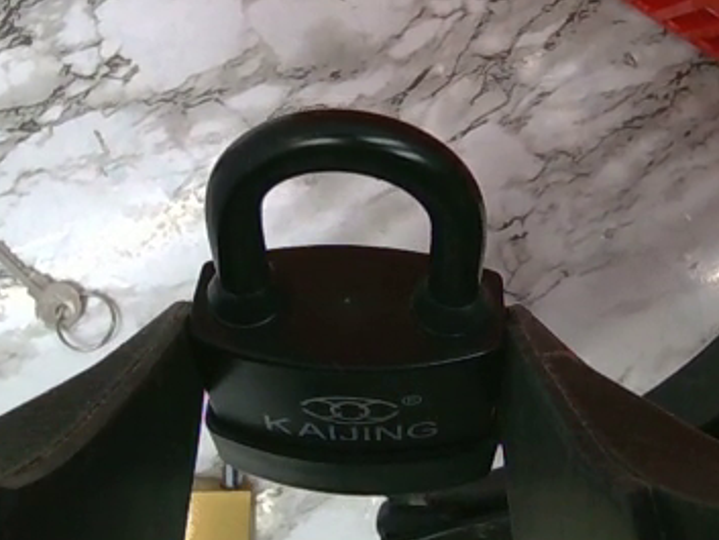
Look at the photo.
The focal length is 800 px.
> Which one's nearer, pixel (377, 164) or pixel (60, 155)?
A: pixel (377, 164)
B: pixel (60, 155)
A
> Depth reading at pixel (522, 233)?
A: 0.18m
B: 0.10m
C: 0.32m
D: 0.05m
C
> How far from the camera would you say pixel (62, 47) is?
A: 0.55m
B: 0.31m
B
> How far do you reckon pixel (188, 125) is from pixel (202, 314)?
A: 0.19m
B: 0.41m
A
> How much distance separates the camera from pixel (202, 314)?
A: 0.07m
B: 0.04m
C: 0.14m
C
